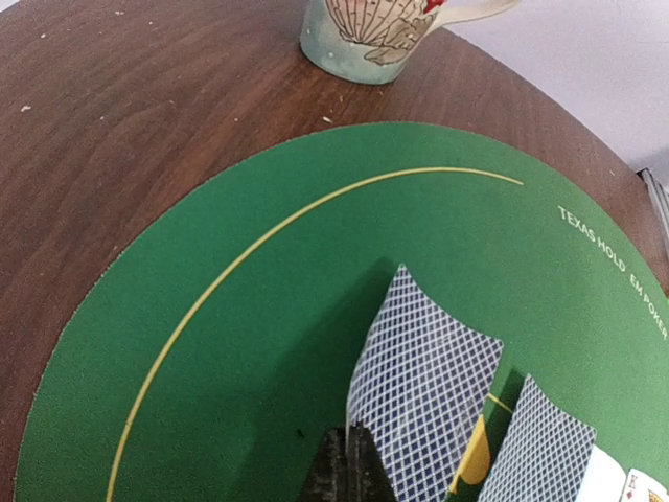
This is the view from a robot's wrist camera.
What is the depth value of the surface at (494, 180) (meters)?

around 0.203 metres

Q: distance between the surface at (455, 228) and the surface at (72, 400) (meters)?

around 0.180 metres

Between the surface at (574, 101) and the surface at (455, 228), what's closest to the camera?

the surface at (455, 228)

What's the depth to the surface at (492, 447) (meters)?

around 0.125 metres

Tell me the distance from the viewpoint to the surface at (72, 400). Use meters.

around 0.085 metres

At what distance from the camera does the surface at (71, 359) appear (meters)?

around 0.091 metres

